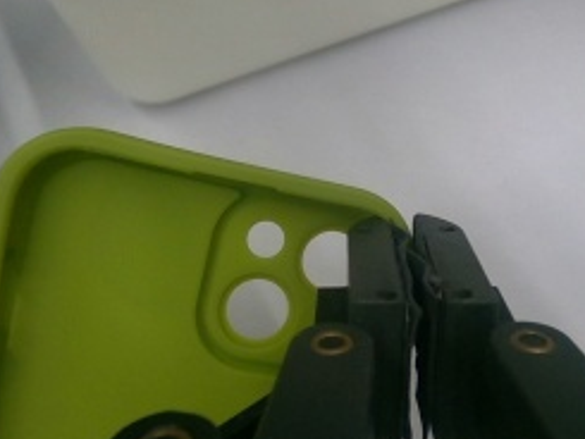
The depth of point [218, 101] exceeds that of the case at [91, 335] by 111 millimeters.
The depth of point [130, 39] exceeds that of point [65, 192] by 76 millimeters.
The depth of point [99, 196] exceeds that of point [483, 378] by 21 millimeters.
